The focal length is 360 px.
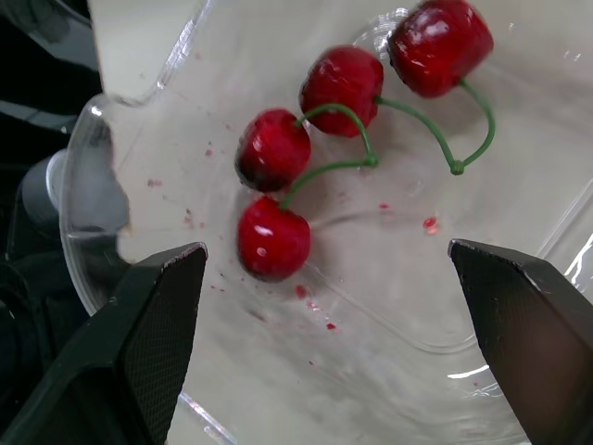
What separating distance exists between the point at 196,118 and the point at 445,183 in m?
0.11

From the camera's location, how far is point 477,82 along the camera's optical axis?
0.399ft

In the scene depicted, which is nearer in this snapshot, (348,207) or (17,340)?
(348,207)

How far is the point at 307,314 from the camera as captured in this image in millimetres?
147

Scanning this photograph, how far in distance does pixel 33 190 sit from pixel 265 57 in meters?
0.27

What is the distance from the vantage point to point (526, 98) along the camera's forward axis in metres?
0.12

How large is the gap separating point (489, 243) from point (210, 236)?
0.364 ft

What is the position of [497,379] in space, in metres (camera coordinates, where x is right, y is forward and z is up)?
(0.044, 0.079, -0.035)

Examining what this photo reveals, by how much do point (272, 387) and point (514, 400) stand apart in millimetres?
96

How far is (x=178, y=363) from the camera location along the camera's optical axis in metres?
0.08

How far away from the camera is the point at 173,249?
0.302ft

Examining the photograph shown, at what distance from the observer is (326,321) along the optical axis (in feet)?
0.47

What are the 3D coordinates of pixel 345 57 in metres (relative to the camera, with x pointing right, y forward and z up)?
(0.016, 0.118, 0.054)

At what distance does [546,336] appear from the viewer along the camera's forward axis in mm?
64

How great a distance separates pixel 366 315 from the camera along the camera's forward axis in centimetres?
13.9

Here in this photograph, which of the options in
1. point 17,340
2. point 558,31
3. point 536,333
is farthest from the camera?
point 17,340

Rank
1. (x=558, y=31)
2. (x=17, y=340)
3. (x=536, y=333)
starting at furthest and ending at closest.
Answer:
(x=17, y=340)
(x=558, y=31)
(x=536, y=333)

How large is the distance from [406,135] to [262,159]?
2.06 inches

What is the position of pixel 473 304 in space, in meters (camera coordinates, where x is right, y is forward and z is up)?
(0.044, 0.091, -0.021)

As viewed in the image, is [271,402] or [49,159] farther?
[49,159]

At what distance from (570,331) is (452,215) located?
0.238ft

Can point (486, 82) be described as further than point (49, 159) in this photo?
No

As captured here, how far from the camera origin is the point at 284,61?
0.15 metres
